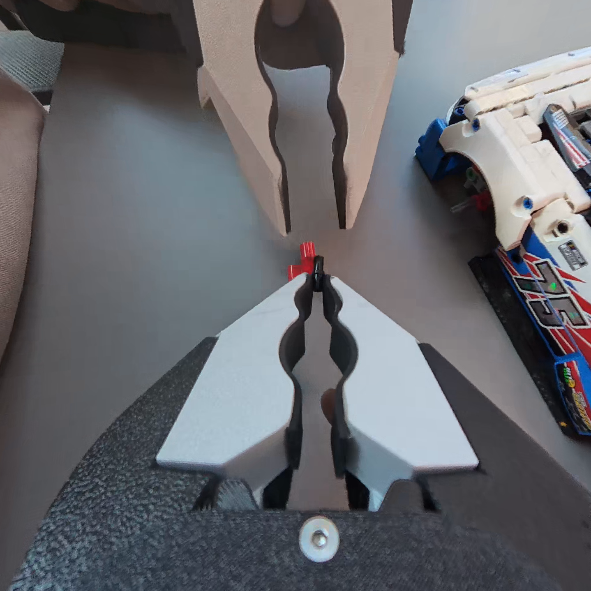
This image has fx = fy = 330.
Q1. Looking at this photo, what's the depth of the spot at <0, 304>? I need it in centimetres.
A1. The depth is 17.6 centimetres.

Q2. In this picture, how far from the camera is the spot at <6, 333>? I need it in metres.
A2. About 0.183 metres from the camera.

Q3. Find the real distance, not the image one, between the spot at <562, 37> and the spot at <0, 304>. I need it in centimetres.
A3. Approximately 39.2 centimetres.

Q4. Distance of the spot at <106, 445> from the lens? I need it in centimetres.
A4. That's 6.9 centimetres.

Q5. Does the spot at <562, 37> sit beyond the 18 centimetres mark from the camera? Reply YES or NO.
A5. YES

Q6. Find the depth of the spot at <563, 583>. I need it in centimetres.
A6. 4.3 centimetres or so.

